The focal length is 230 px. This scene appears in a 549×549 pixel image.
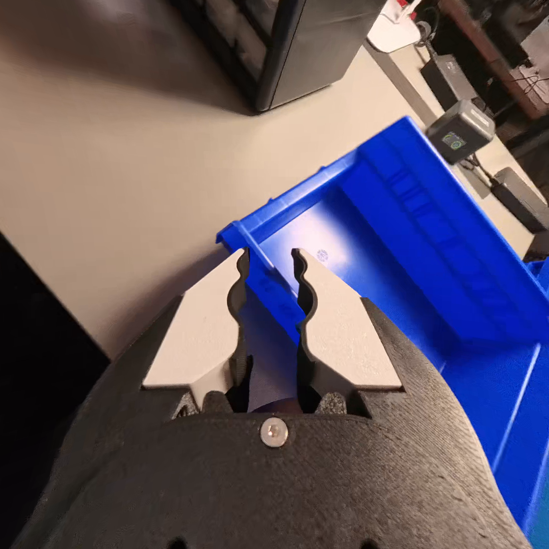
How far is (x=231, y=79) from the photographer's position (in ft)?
0.95

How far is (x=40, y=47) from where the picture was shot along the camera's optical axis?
0.733 feet

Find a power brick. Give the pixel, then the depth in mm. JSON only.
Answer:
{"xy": [460, 130], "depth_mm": 359}

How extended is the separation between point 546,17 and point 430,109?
5.289 ft

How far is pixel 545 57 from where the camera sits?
1.14 metres

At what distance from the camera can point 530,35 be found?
1.19 m

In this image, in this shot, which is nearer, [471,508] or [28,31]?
[471,508]

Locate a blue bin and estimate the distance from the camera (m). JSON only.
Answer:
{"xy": [416, 222], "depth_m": 0.263}

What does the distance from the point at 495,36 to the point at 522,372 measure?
5.602 feet

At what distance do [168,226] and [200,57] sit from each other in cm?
22.9

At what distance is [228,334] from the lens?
0.08m

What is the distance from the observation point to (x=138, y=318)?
199mm

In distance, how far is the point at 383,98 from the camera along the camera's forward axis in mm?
387

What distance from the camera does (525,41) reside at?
1190mm

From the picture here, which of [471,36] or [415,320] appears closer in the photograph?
[415,320]

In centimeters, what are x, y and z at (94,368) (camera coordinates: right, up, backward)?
(-17.1, -8.9, -21.8)

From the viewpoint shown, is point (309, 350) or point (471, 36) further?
point (471, 36)

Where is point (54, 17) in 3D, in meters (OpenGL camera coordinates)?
(-0.224, 0.262, -0.235)

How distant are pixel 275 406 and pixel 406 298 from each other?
0.684ft
